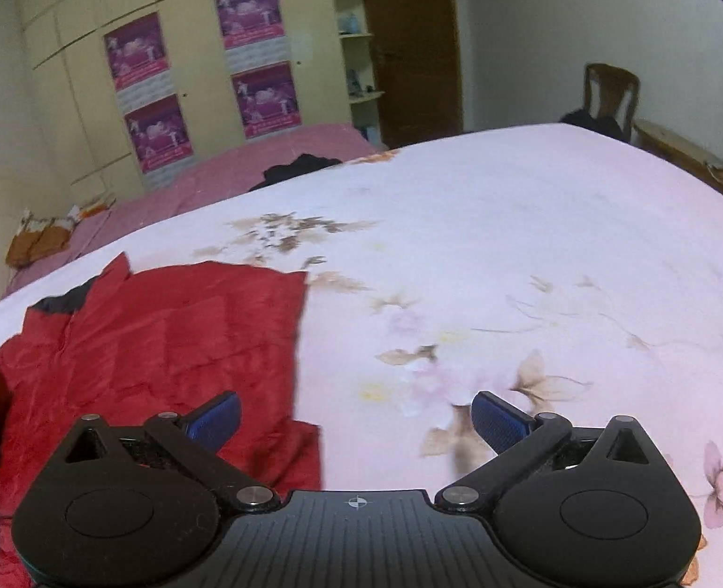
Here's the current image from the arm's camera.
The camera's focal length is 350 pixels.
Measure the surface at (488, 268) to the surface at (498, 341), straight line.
Roughly 3.4 in
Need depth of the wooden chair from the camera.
Roughly 54.9 in
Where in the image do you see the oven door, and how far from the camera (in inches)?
Not found
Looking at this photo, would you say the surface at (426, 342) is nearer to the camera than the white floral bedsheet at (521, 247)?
Yes
